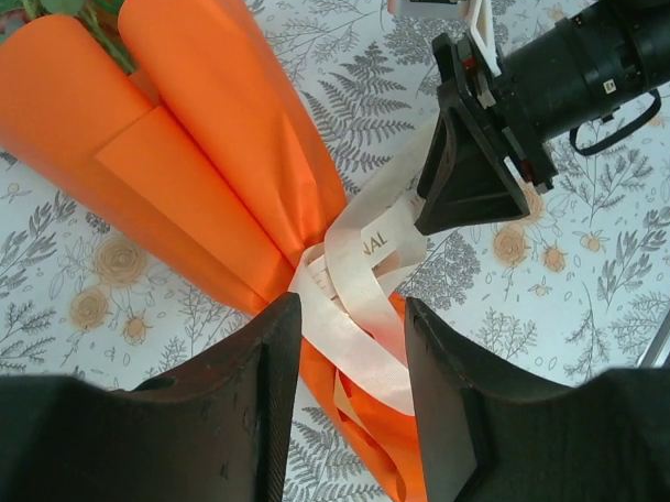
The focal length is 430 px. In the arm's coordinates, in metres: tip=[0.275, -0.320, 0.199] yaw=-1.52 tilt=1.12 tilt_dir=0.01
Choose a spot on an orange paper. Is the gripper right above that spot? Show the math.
Orange paper: pixel (220, 117)
Going straight down, the gripper lands at: (342, 325)
Error right in the picture ≈ -0.076 m
Error up in the picture ≈ 0.125 m
Picture right, in the arm's axes = (cos(yaw), sin(yaw)) = (cos(-1.52), sin(-1.52)) = (0.051, -0.999)
Picture up, in the arm's axes = (-sin(yaw), cos(yaw)) = (0.999, 0.051)
Move = error right × picture right + error up × picture up = -0.076 × (0.051, -0.999) + 0.125 × (0.999, 0.051) = (0.121, 0.082) m
Goal = tip + move = (0.275, -0.320) + (0.121, 0.082) = (0.396, -0.238) m
Distance to move = √(0.121² + 0.082²) = 0.146 m
Lined up (within 0.02 m)? 0.146 ≥ 0.02, so no
